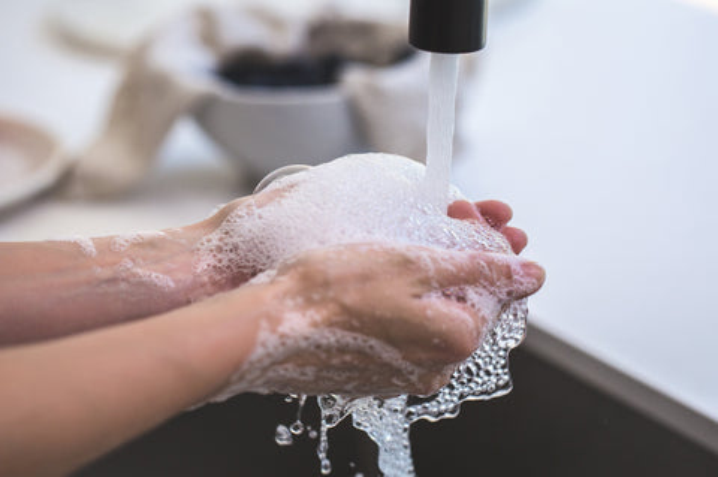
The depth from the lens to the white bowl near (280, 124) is 56 inches.
